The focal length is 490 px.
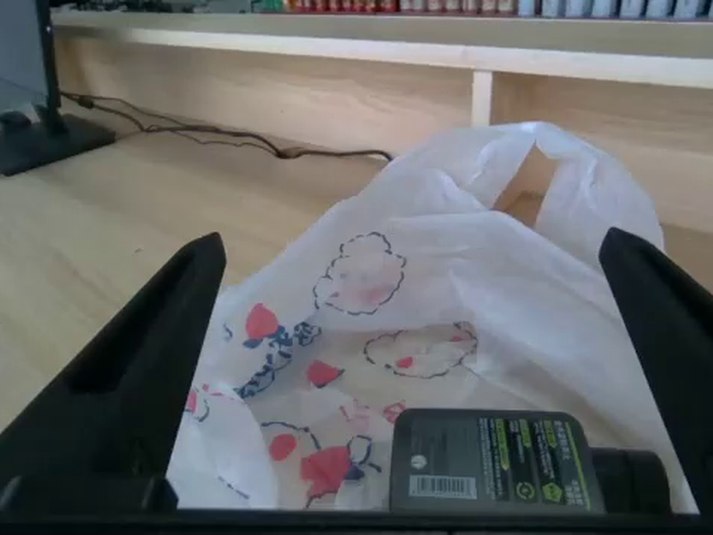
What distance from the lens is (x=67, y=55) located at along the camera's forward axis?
3.628 ft

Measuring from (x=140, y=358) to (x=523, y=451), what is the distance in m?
0.222

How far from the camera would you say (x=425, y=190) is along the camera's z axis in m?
0.360

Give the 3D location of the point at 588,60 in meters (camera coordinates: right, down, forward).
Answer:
(0.172, -0.154, 0.351)

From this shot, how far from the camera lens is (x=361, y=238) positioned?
1.165ft

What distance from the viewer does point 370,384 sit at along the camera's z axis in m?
0.343

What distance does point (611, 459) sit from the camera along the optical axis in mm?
250

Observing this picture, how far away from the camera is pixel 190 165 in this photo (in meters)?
0.725

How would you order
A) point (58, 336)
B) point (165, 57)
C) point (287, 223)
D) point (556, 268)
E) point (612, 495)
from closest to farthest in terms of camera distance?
point (612, 495)
point (556, 268)
point (58, 336)
point (287, 223)
point (165, 57)

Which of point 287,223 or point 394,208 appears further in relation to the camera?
point 287,223

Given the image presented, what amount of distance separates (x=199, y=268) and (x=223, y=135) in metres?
0.781

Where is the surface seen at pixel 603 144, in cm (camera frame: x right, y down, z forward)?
(24.6, -12.2, 47.1)

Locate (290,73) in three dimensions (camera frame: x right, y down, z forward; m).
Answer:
(-0.096, -0.283, 0.713)

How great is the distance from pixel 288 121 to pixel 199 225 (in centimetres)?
27.3

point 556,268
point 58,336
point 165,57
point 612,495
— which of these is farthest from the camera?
point 165,57

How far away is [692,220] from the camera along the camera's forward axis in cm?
45.0

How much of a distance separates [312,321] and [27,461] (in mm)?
284

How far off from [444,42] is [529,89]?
108mm

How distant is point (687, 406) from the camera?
0.273 feet

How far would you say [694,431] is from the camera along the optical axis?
81mm

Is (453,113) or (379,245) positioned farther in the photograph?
(453,113)

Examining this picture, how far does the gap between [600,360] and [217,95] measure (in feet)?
2.481
